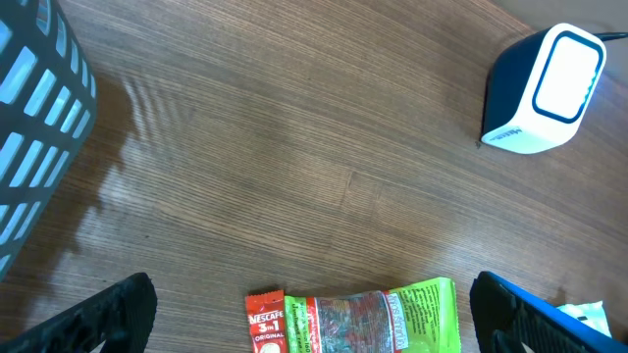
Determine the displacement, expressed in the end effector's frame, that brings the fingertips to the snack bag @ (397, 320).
7.5 cm right; 16.9 cm down; 13.0 cm forward
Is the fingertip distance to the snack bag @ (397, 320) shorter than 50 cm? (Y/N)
Y
